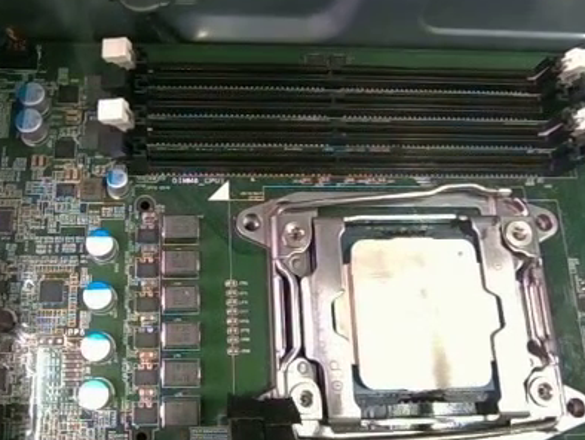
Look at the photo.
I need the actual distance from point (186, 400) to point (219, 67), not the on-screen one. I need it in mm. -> ~103 millimeters
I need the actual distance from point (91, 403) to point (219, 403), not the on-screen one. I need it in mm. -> ~36 millimeters
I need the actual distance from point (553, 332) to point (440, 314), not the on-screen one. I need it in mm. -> ~36 millimeters
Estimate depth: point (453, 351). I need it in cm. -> ~17.5 centimeters
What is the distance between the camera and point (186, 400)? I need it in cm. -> ~16.0 centimeters
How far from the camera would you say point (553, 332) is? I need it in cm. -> ~18.6 centimeters
